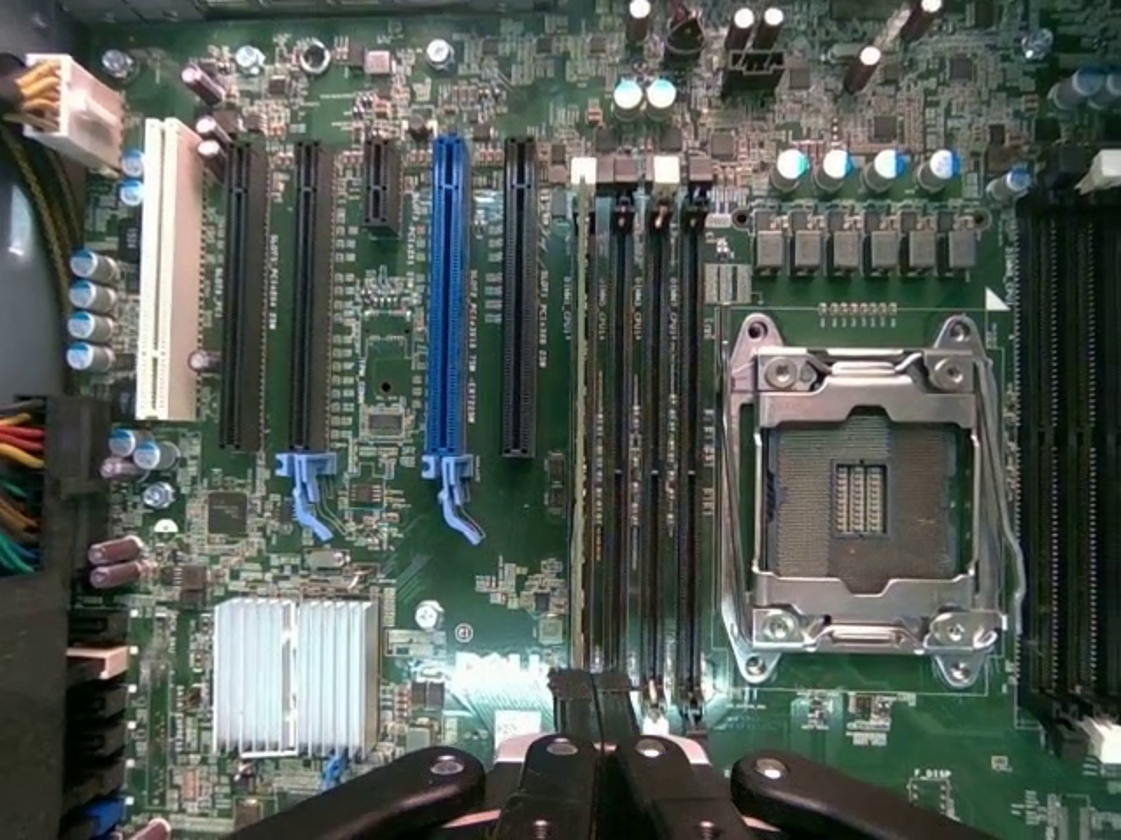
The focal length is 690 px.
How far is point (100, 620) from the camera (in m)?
0.199
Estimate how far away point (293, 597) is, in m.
0.203
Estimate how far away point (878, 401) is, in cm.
18.8
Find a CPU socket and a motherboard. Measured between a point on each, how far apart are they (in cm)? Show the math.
CPU socket: at (878, 546), depth ~ 19.2 cm
Motherboard: at (589, 333), depth ~ 20.0 cm
Gap in the image plane ~ 10.1 cm
Depth gap = 20.0 - 19.2 = 0.8 cm
Total distance = sqrt(gap in the image plane**2 + depth gap**2) = sqrt(10.1**2 + 0.8**2) = 10.1 cm
